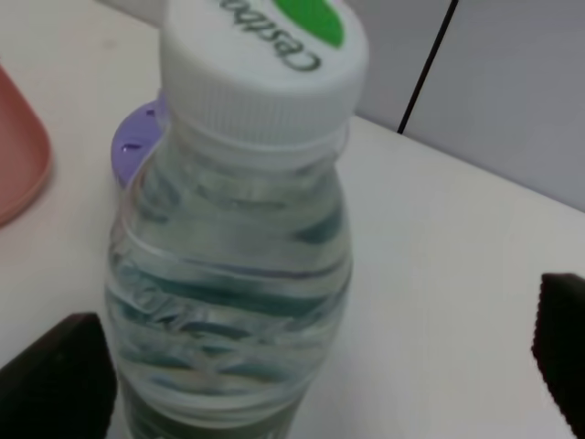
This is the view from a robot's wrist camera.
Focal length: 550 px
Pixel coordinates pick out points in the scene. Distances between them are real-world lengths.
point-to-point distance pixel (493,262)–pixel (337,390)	12.6cm
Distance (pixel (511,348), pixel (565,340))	18.8cm
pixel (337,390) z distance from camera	24.4cm
